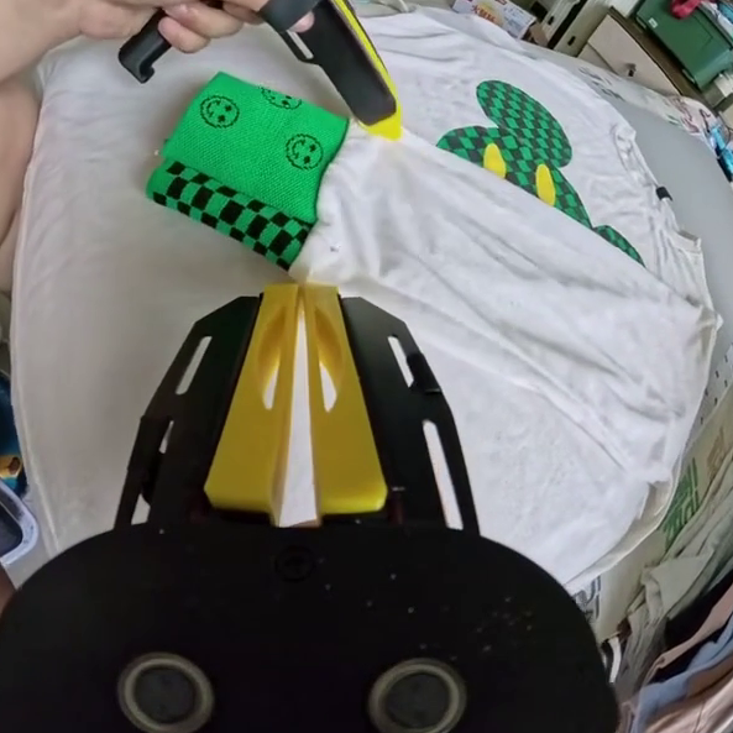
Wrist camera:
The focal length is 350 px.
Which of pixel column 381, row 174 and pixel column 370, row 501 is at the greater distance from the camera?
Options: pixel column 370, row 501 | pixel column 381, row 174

pixel column 381, row 174

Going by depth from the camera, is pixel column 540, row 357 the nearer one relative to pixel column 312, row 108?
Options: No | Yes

No

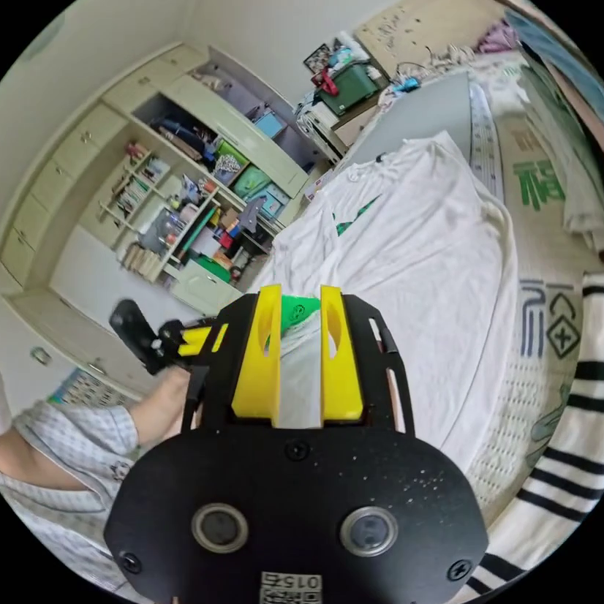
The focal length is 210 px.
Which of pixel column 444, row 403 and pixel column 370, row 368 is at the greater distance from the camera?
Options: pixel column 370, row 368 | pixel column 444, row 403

pixel column 444, row 403

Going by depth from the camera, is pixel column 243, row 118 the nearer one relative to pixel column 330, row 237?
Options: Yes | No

No

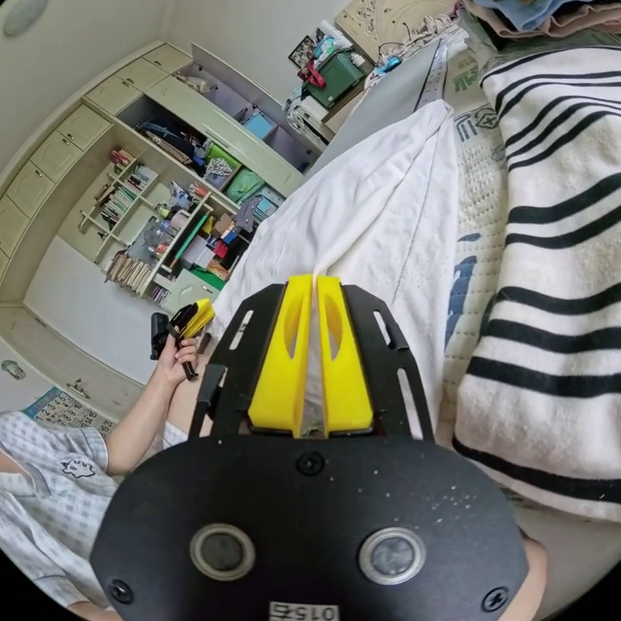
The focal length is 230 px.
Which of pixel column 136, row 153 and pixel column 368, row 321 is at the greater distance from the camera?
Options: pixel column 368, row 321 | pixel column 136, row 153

pixel column 136, row 153

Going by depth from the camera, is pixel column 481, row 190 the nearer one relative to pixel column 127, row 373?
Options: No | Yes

Yes

